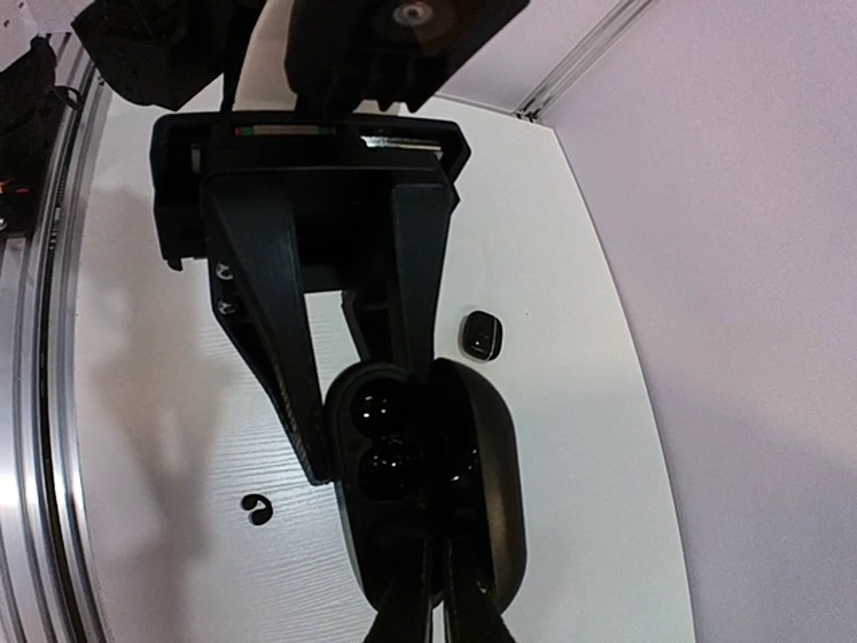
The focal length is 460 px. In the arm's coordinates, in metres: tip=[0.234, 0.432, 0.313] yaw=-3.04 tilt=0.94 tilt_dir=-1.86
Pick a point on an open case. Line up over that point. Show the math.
Open case: at (382, 442)
Going straight down, the gripper lands at: (435, 555)
Offset right in the picture ≈ -0.012 m
Offset up in the picture ≈ 0.025 m
Picture right, in the arm's axes = (cos(yaw), sin(yaw)) = (cos(-3.04), sin(-3.04)) = (-0.995, -0.101)
Picture up, in the arm's axes = (-sin(yaw), cos(yaw)) = (0.101, -0.995)
Move = offset right × picture right + offset up × picture up = -0.012 × (-0.995, -0.101) + 0.025 × (0.101, -0.995) = (0.014, -0.024) m
New position = tip + move = (0.234, 0.432) + (0.014, -0.024) = (0.248, 0.408) m
Length of the move = √(0.014² + (-0.024)²) = 0.028 m
Lined up before moving (within 0.02 m)? 0.028 ≥ 0.02, so no
